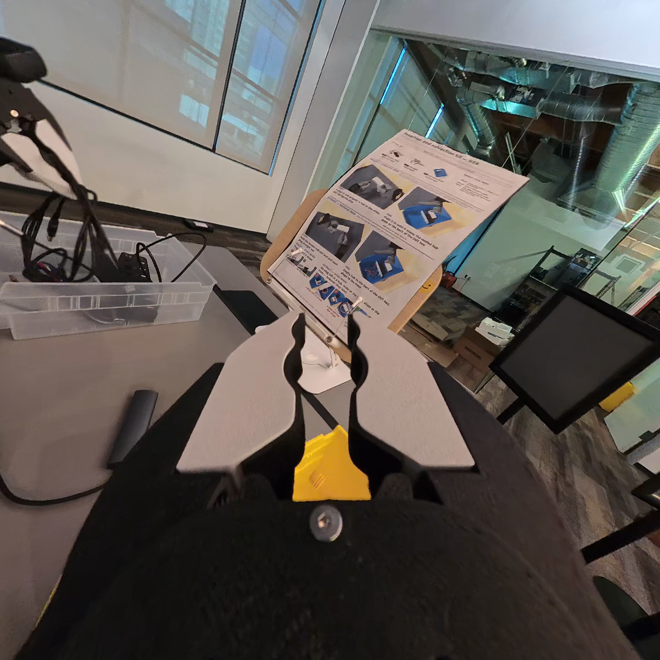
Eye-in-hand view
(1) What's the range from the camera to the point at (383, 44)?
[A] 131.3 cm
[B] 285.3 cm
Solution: B
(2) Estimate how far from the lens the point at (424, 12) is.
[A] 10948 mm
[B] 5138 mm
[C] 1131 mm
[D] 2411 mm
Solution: D
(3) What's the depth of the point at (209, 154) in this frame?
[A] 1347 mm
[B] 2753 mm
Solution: B
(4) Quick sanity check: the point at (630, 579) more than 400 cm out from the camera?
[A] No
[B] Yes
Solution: A
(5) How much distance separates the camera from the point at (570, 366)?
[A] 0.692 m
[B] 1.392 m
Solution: A
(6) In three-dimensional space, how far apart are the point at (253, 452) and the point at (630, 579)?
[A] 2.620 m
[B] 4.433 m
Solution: A
